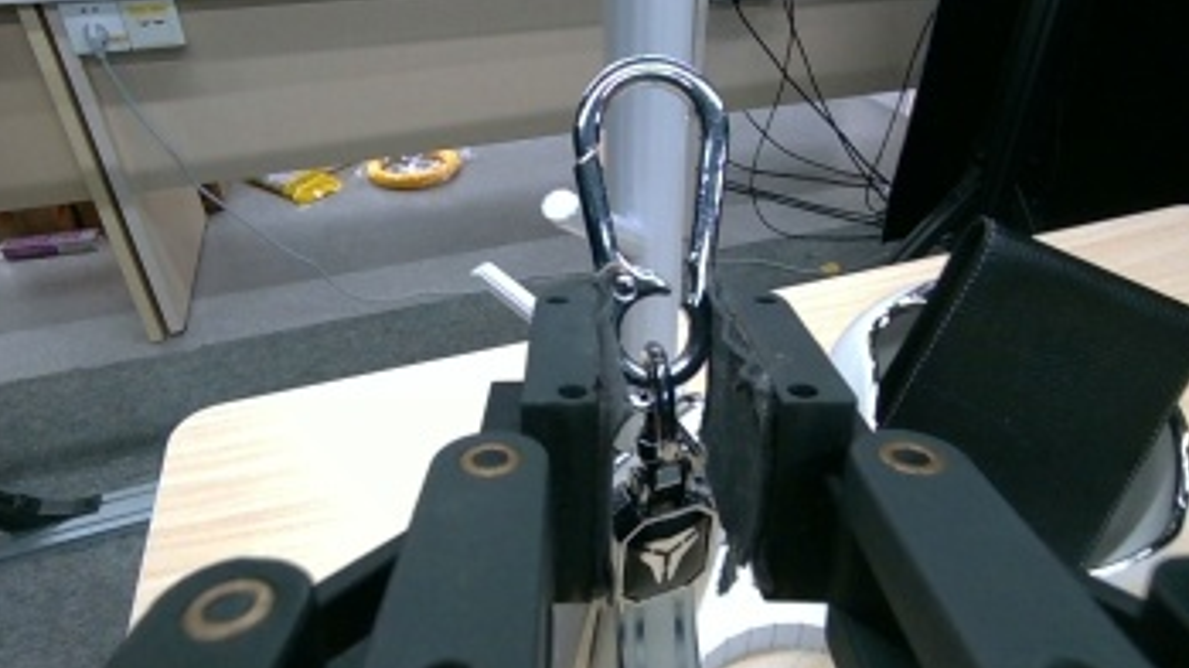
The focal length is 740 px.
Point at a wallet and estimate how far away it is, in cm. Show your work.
Location: (1047, 376)
Edges: (913, 328), (1152, 445)
Span in pixels = √((1152 - 913)² + (445 - 328)²) = 266 px
Real span ≈ 9.8 cm
Depth = focal length × real span / span in pixels = 740 × 9.8 / 266 = 27.3 cm
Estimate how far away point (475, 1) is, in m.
1.40
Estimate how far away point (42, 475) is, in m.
1.26
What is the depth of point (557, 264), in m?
1.91
